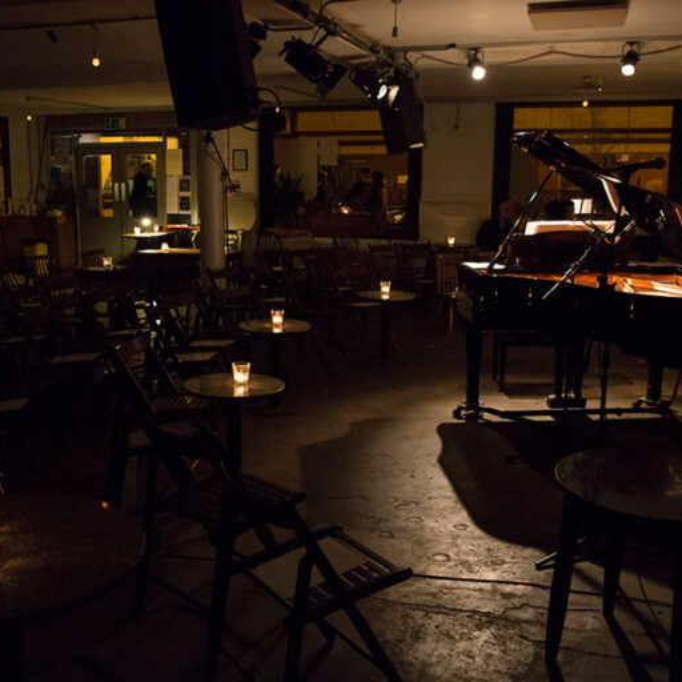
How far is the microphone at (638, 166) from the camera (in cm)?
361.3
